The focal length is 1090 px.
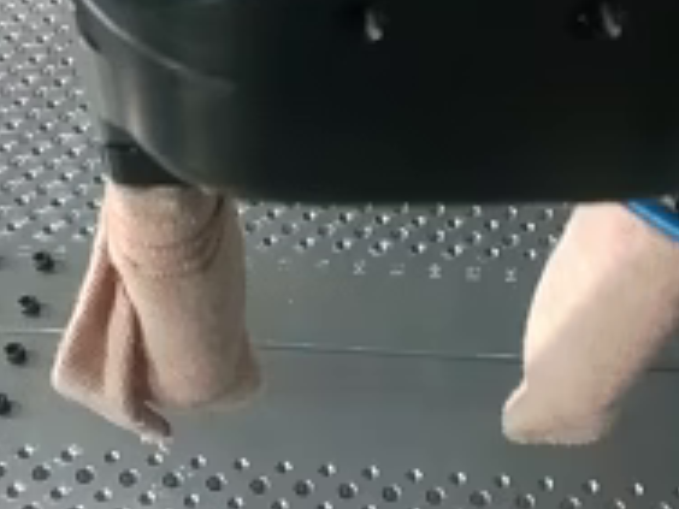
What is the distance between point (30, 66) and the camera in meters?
0.684

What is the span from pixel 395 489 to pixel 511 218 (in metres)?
0.182

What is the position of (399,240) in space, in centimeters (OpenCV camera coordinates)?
(3.2, -0.8, 59.3)

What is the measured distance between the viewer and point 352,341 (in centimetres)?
54.7

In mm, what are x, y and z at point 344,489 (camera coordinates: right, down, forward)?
(2, 107, 493)

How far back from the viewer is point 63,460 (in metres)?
0.499

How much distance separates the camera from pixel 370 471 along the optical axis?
499mm

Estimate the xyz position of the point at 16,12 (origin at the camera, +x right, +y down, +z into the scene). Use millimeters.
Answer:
(-210, -157, 721)

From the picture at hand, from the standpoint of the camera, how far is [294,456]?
1.649 ft

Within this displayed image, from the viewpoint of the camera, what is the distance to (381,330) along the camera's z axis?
552 millimetres

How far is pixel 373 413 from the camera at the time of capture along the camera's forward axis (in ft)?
1.702

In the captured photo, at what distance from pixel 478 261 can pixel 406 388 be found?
0.092m

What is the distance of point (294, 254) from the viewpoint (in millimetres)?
585

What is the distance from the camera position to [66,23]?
712 millimetres

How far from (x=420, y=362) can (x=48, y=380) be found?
0.594 feet

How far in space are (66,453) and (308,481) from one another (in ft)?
0.369
